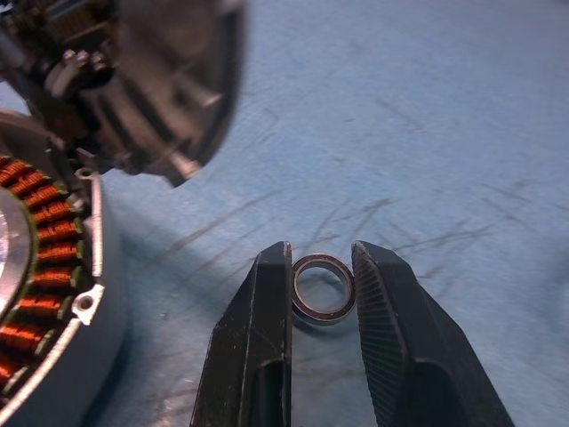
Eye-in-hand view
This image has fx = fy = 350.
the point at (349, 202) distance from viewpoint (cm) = 12.9
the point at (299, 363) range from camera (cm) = 9.2
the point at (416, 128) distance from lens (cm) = 16.3
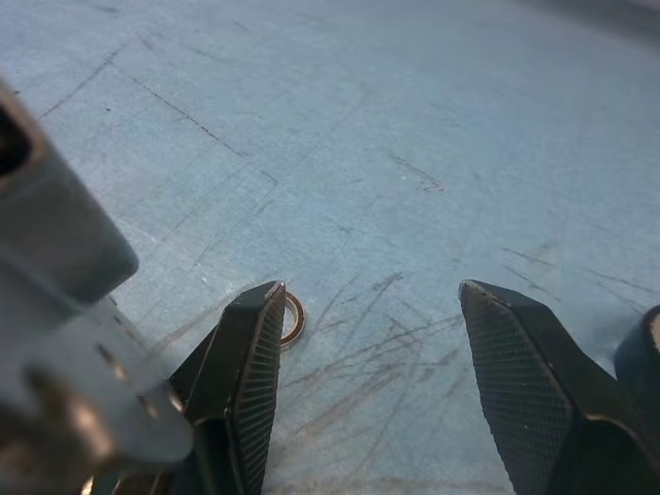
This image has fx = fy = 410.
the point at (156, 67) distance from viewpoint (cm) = 19.0
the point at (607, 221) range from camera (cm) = 17.5
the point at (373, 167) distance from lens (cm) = 17.1
